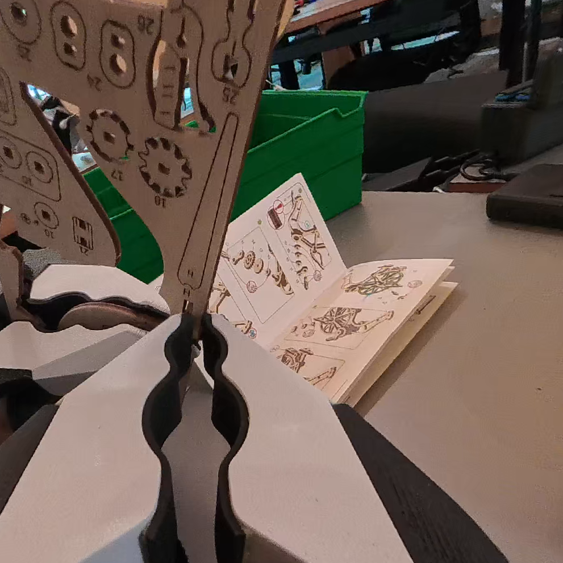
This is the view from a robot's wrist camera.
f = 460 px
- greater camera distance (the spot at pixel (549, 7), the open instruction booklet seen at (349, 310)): spot at pixel (549, 7)
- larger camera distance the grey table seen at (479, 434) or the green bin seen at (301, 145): green bin
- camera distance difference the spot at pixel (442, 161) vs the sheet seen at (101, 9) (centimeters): 46.3
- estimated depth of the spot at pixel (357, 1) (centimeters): 180.9
